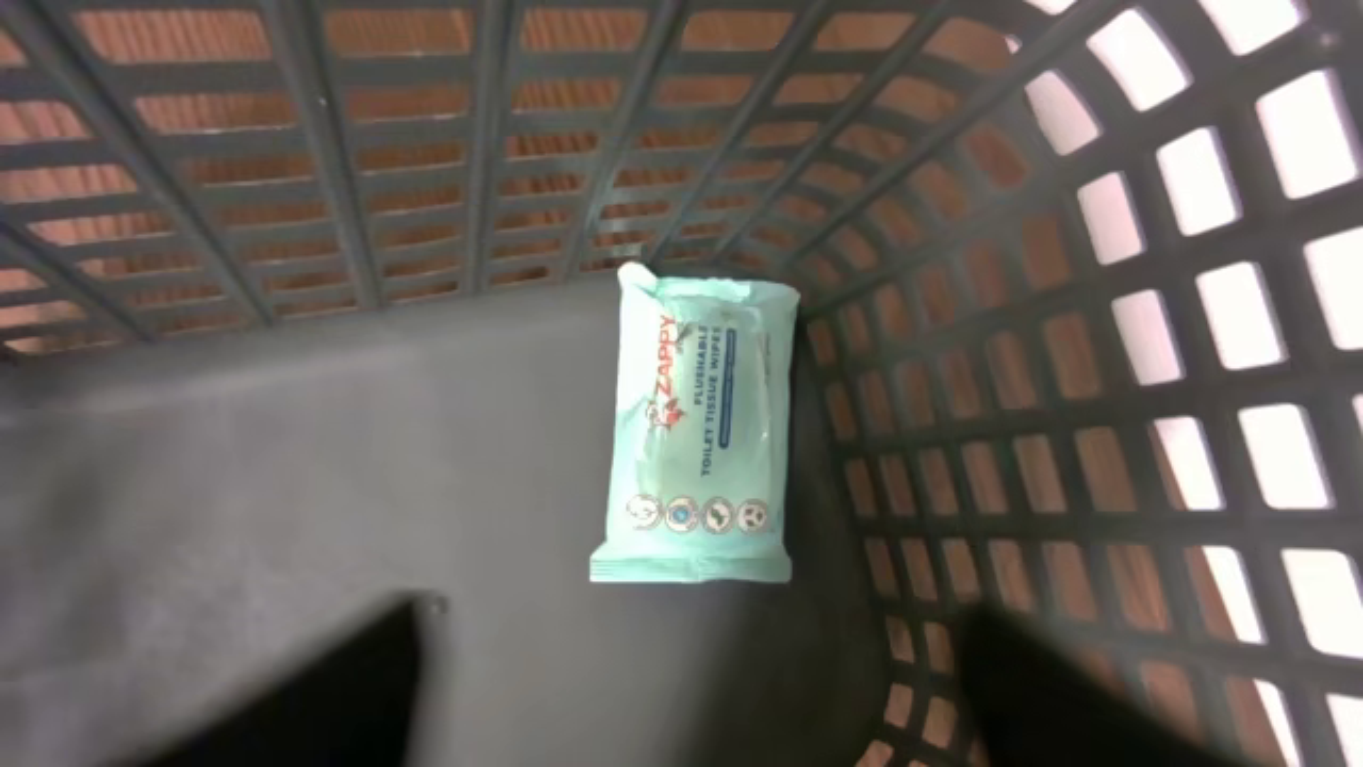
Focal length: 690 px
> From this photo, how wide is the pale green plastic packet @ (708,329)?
7.4 centimetres
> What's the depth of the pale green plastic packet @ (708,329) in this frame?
29.1 centimetres
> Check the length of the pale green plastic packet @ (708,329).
12.6 centimetres
